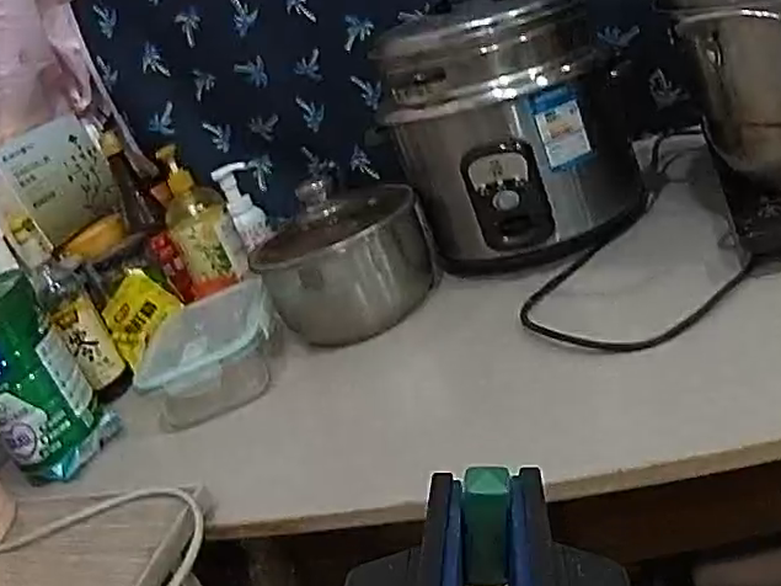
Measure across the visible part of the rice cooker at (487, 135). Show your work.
True span ≈ 22.9 cm
Endpoints: (402, 164), (618, 92)
Span in the image = √((618 − 402)² + (164 − 92)²) = 228 px
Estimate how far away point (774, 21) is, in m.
0.521
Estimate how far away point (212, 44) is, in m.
1.002
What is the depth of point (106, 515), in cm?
56.2
